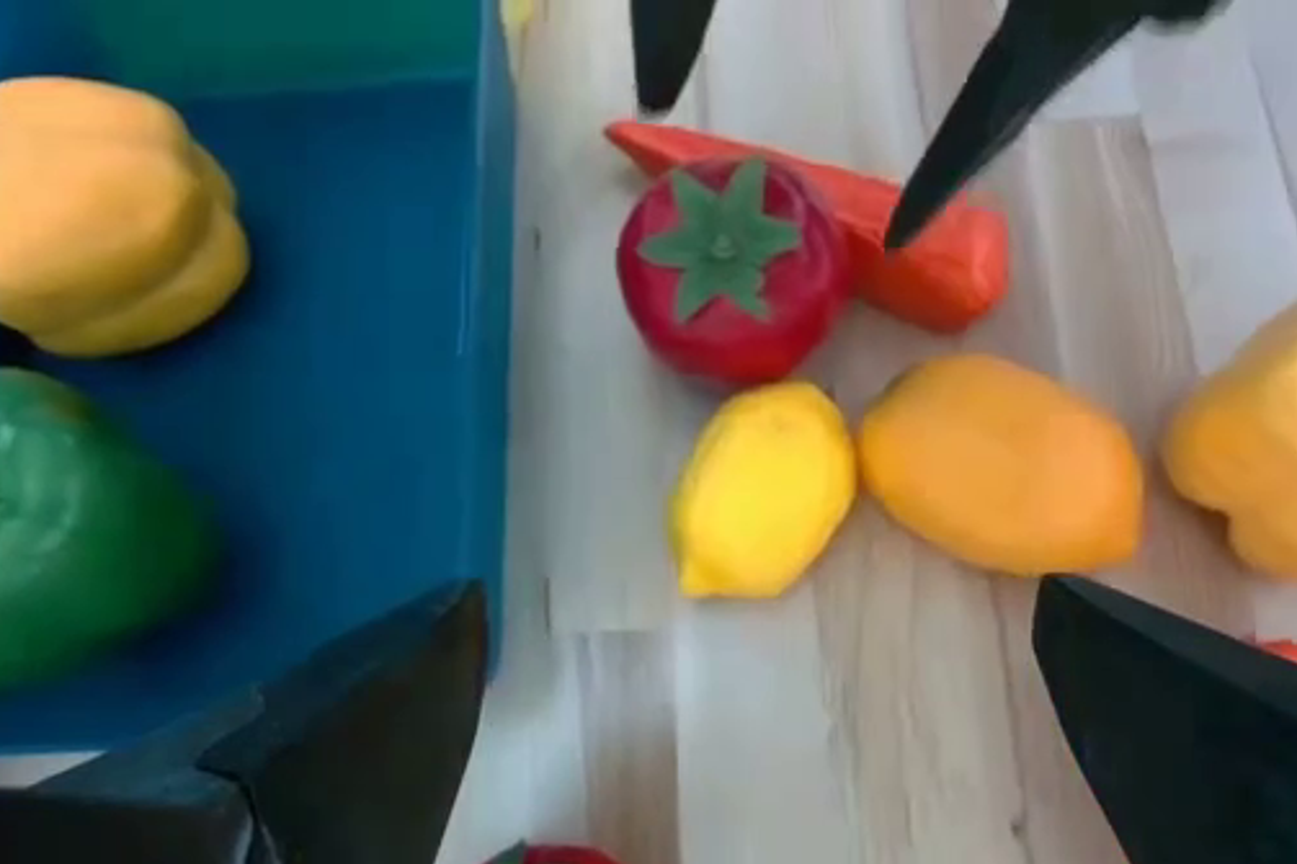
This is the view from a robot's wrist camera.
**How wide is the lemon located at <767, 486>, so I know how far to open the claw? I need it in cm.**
4.9 centimetres

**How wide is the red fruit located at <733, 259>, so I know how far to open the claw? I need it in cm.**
6.2 centimetres

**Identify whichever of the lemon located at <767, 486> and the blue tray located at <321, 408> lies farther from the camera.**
the blue tray

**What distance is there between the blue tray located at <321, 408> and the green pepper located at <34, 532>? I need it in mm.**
99 millimetres

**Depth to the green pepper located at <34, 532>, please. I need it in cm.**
19.6 centimetres

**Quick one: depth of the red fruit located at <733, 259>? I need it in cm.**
22.4 centimetres

